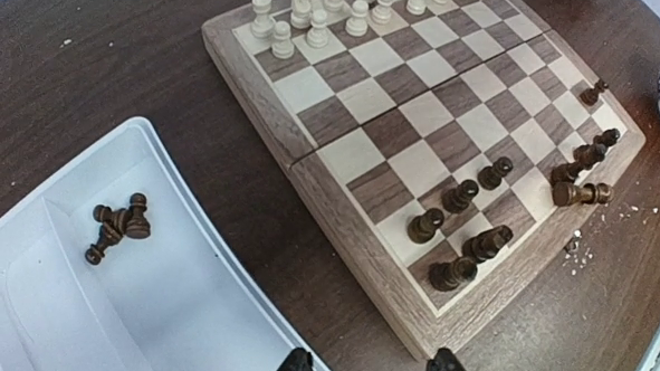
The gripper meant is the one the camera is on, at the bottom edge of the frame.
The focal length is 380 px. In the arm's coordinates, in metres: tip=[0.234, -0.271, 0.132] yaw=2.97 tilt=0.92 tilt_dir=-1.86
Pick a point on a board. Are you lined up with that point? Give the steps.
Board: at (375, 121)
Spot straight below the gripper: (338, 358)
Error right in the image ≈ 0.016 m
Error up in the image ≈ 0.144 m
Image right, in the arm's axes = (cos(yaw), sin(yaw)) = (cos(2.97), sin(2.97)) = (-0.985, 0.171)
Image up, in the arm's axes = (-sin(yaw), cos(yaw)) = (-0.171, -0.985)
Move = error right × image right + error up × image up = 0.016 × (-0.985, 0.171) + 0.144 × (-0.171, -0.985) = (-0.040, -0.139) m
New position = tip + move = (0.234, -0.271) + (-0.040, -0.139) = (0.194, -0.410) m
Distance to move = √((-0.040)² + (-0.139)²) = 0.145 m
Lined up (within 0.02 m)? 0.145 ≥ 0.02, so no
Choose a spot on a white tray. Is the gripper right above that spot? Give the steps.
White tray: at (160, 335)
Spot straight below the gripper: (338, 358)
Error right in the image ≈ -0.106 m
Error up in the image ≈ 0.002 m
Image right, in the arm's axes = (cos(yaw), sin(yaw)) = (cos(2.97), sin(2.97)) = (-0.985, 0.171)
Image up, in the arm's axes = (-sin(yaw), cos(yaw)) = (-0.171, -0.985)
Move = error right × image right + error up × image up = -0.106 × (-0.985, 0.171) + 0.002 × (-0.171, -0.985) = (0.104, -0.020) m
New position = tip + move = (0.234, -0.271) + (0.104, -0.020) = (0.338, -0.291) m
Distance to move = √(0.104² + (-0.020)²) = 0.106 m
Lined up (within 0.02 m)? 0.106 ≥ 0.02, so no
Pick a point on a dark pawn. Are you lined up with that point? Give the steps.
Dark pawn: at (458, 198)
Spot straight below the gripper: (338, 358)
Error right in the image ≈ 0.061 m
Error up in the image ≈ 0.087 m
Image right, in the arm's axes = (cos(yaw), sin(yaw)) = (cos(2.97), sin(2.97)) = (-0.985, 0.171)
Image up, in the arm's axes = (-sin(yaw), cos(yaw)) = (-0.171, -0.985)
Move = error right × image right + error up × image up = 0.061 × (-0.985, 0.171) + 0.087 × (-0.171, -0.985) = (-0.075, -0.075) m
New position = tip + move = (0.234, -0.271) + (-0.075, -0.075) = (0.159, -0.346) m
Distance to move = √((-0.075)² + (-0.075)²) = 0.106 m
Lined up (within 0.02 m)? 0.106 ≥ 0.02, so no
